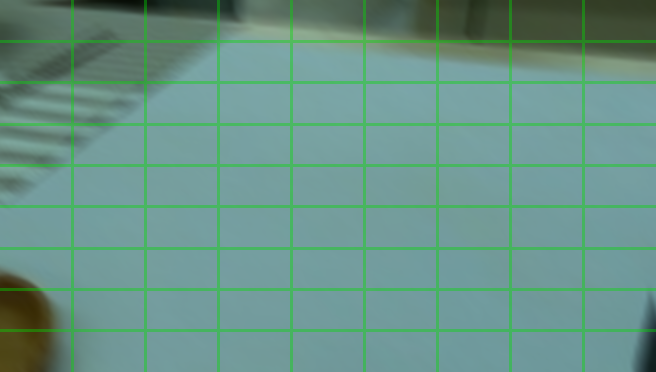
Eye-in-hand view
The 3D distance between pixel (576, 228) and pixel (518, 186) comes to 34mm.
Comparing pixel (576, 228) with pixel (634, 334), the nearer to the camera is pixel (634, 334).
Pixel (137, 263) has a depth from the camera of 239mm.
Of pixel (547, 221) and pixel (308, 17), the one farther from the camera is pixel (308, 17).
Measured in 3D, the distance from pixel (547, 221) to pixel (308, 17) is 2855mm.
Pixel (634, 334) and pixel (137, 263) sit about 159mm from each other.
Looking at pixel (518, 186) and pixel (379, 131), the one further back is pixel (379, 131).
